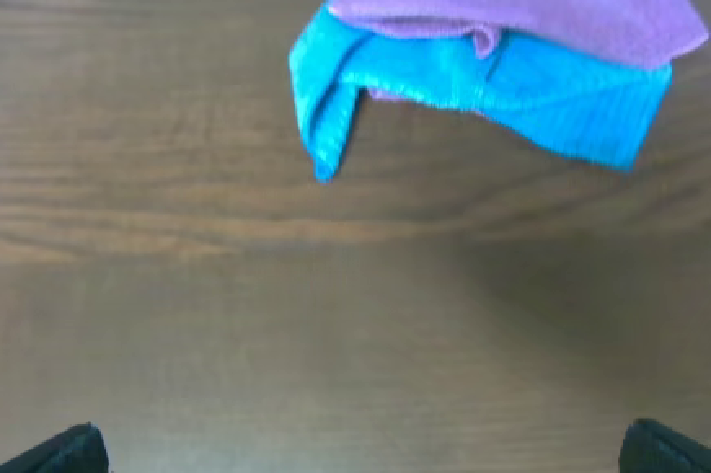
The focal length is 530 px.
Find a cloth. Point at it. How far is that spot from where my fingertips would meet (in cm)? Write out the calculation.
Where the fingertips would meet: pixel (353, 465), depth ≈ 9.5 cm
Cloth: pixel (628, 22), depth ≈ 30.1 cm
Forward = object depth - fingertip depth = 30.1 - 9.5 = 20.6 cm
Right of the fingertips ≈ 15.8 cm
Down from the fingertips ≈ -17.8 cm
Straight-line distance = √(forward² + right² + down²) = √(20.6² + 15.8² + (-17.8)²) = 31.5 cm
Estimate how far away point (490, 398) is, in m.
0.293
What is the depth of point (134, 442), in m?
0.301
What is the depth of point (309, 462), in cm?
29.0
